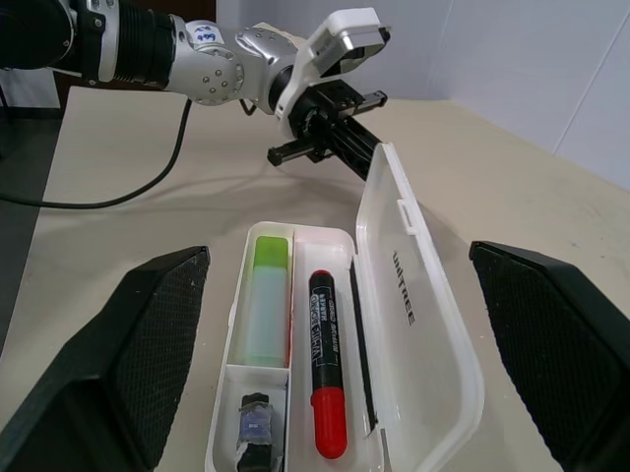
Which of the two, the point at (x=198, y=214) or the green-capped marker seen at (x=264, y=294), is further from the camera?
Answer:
point at (x=198, y=214)
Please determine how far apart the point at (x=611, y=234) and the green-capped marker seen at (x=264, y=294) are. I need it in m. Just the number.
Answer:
0.440
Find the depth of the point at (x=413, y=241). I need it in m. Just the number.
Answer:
0.197
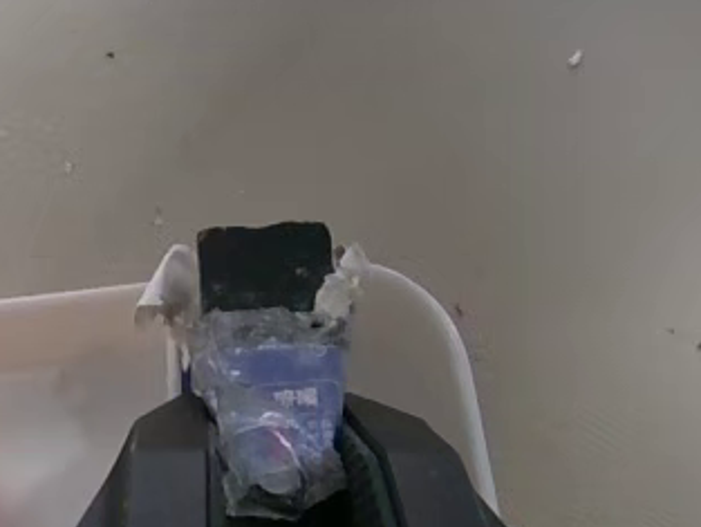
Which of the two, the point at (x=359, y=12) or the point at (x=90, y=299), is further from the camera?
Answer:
point at (x=359, y=12)
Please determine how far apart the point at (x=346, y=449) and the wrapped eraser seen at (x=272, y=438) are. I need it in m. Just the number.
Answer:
0.007
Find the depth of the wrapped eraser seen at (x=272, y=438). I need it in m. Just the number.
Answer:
0.084
